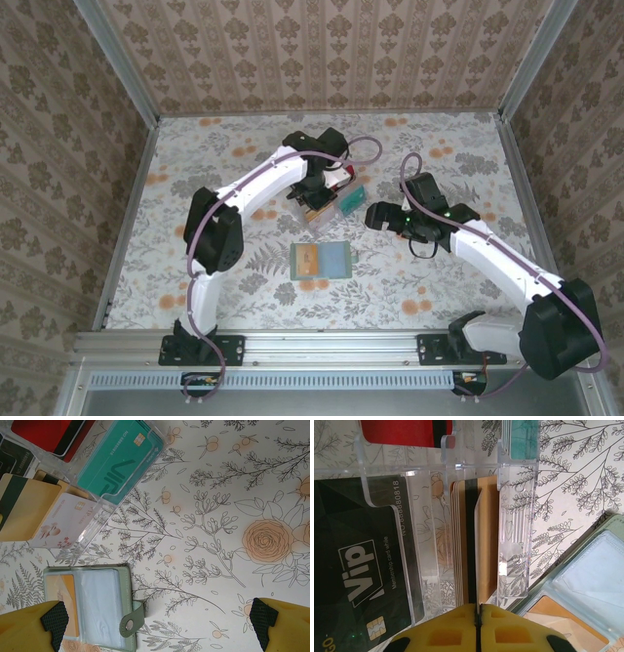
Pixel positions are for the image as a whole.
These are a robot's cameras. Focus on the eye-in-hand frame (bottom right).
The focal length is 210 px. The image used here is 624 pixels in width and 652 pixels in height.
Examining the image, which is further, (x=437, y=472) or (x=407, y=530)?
(x=437, y=472)

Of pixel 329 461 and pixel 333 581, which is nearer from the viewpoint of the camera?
pixel 333 581

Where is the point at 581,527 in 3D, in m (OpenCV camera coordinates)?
(0.093, -0.007, 0.168)

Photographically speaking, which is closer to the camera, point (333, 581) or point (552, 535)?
point (333, 581)

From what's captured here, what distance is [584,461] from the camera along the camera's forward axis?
15.1cm

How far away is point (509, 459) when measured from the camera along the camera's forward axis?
108 mm

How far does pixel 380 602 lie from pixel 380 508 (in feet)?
0.157

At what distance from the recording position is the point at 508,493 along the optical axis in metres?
0.164

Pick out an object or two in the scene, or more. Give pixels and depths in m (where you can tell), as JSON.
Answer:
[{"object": "red card", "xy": [398, 426], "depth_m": 0.081}, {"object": "clear tray", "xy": [514, 517]}, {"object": "black card", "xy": [350, 570], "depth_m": 0.090}]

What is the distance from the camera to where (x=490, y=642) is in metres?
0.060

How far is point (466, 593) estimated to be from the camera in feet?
0.359

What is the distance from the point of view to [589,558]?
167 millimetres

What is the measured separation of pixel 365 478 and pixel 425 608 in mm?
80

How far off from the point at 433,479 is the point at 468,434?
1.71 inches

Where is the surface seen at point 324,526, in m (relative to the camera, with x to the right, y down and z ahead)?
(-0.055, -0.004, 0.079)

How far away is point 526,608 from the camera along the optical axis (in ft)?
0.622

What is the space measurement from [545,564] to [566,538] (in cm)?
2.9

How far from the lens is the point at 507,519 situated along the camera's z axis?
172 millimetres
